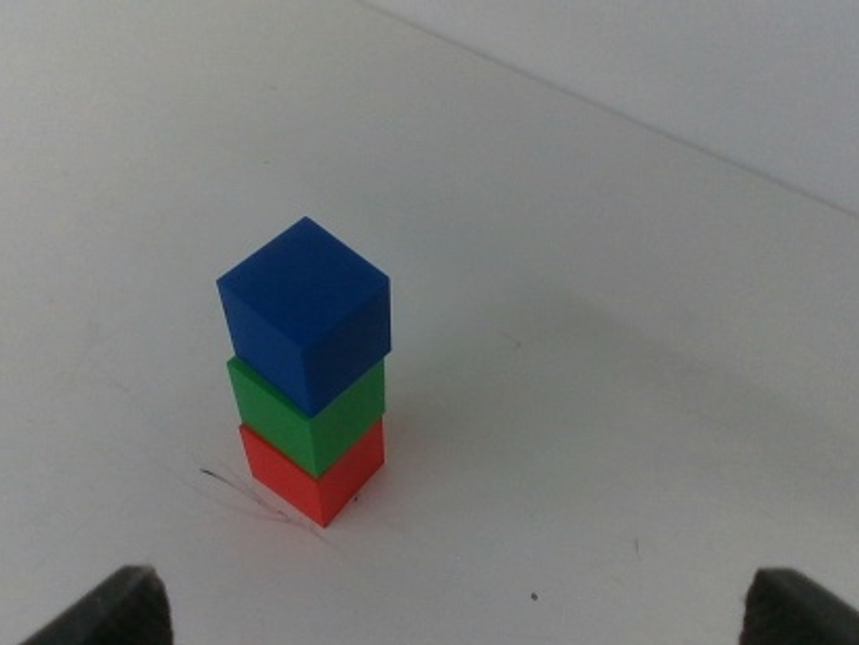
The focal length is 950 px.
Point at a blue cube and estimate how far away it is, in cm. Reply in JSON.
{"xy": [305, 293], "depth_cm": 37.5}
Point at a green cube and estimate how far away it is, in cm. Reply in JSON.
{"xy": [313, 440], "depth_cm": 41.4}
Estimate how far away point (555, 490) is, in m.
0.505
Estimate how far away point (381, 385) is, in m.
0.436
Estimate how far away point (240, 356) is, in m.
0.413
